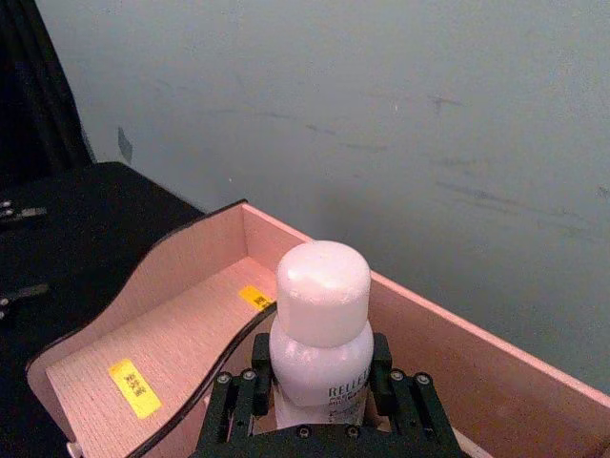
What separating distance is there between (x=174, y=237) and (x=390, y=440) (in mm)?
223

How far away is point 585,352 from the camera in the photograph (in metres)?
0.259

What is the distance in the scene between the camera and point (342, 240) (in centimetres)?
39.0

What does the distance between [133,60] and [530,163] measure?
1.764 feet

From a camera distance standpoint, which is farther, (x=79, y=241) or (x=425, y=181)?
(x=79, y=241)

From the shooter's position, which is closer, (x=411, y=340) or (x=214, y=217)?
(x=411, y=340)

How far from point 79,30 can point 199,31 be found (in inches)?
14.45

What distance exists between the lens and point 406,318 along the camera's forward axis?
0.226m

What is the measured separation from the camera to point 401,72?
0.267m

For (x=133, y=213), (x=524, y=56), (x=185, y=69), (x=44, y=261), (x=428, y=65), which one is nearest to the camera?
(x=524, y=56)

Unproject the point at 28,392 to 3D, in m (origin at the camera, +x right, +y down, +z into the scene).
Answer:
(-0.241, 0.143, 0.327)

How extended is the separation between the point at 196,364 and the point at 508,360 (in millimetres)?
185

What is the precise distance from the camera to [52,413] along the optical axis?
262 mm

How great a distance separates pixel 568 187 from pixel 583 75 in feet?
0.207

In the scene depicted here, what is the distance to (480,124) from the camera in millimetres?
244

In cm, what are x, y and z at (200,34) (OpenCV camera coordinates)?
(-11.1, -21.3, 40.9)

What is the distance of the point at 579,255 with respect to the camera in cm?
23.6

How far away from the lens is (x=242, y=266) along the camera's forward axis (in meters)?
0.333

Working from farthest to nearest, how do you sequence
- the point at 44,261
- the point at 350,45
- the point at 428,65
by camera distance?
the point at 44,261 > the point at 350,45 > the point at 428,65

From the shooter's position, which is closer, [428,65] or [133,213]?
[428,65]

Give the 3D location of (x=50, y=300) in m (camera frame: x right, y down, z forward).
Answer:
(-0.288, 0.081, 0.426)

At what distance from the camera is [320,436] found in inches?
3.98

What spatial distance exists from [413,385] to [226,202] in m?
0.430
